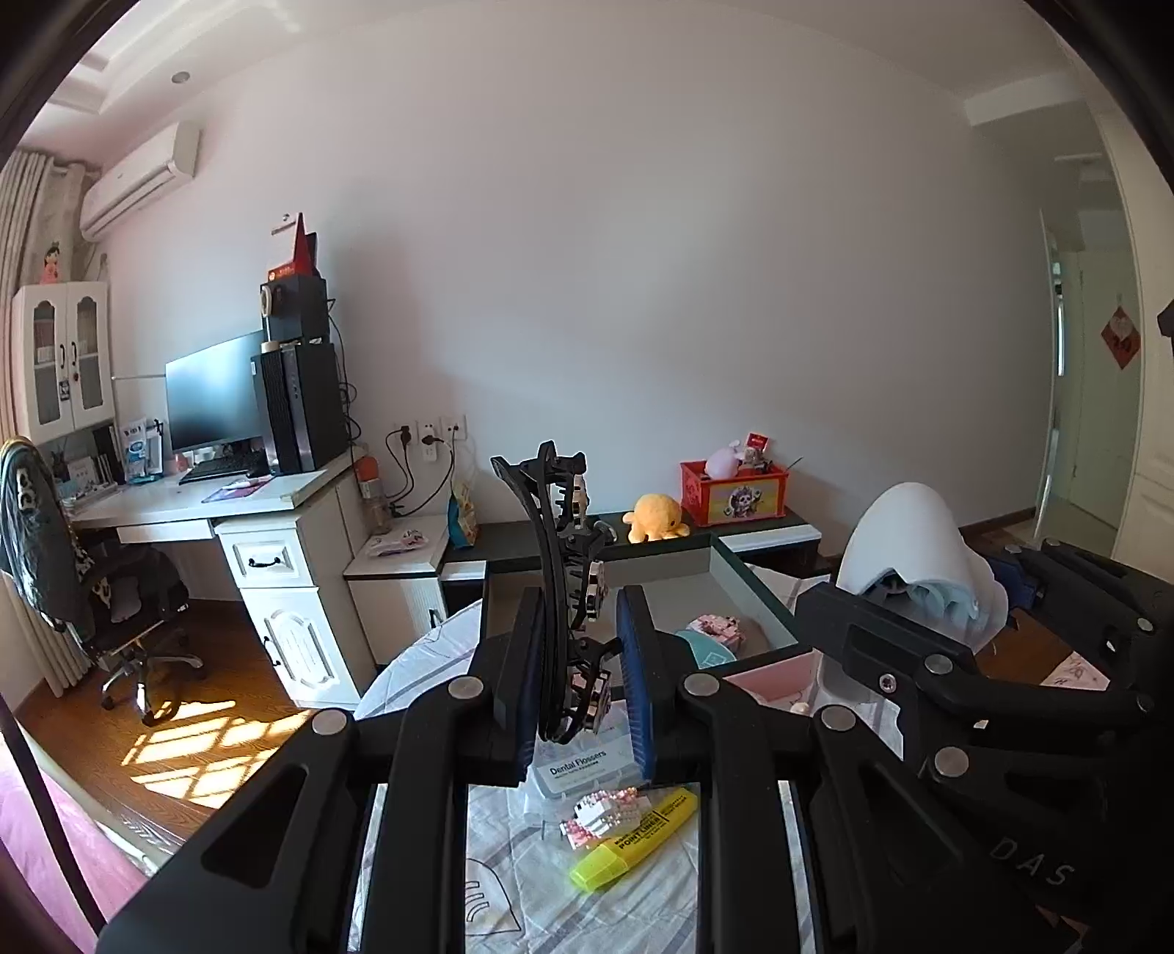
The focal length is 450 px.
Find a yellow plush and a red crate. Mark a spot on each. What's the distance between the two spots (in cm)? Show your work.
Yellow plush: at (654, 518), depth ≈ 131.7 cm
Red crate: at (752, 494), depth ≈ 141.4 cm
Offset across the image ≈ 35.7 cm
Depth offset = 141.4 − 131.7 = 9.7 cm
Total distance = √(offset across the image² + depth offset²) = √(35.7² + 9.7²) = 37.0 cm
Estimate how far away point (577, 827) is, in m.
0.221
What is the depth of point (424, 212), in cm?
126.4
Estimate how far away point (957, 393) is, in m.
1.607
